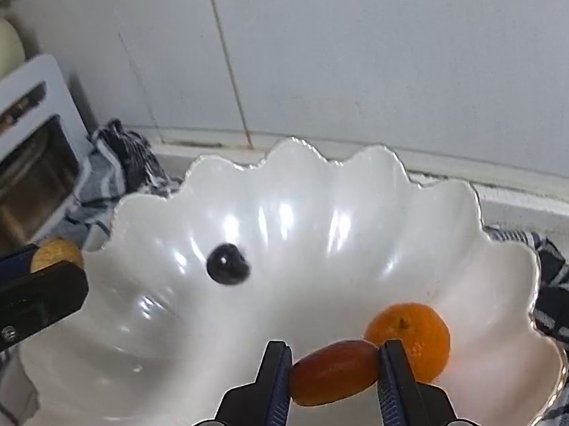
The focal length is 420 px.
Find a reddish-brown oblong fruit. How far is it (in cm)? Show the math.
Pixel: (344, 368)
Opposite edges: (325, 346), (343, 397)
Apparent size = √((343 - 325)² + (397 - 346)²) = 54 px
Physical size ≈ 1.6 cm
Depth = focal length · physical size / apparent size = 420 · 1.6 / 54 = 12.4 cm
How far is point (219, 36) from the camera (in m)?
0.27
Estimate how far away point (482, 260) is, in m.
0.22
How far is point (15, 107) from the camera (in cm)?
27.9
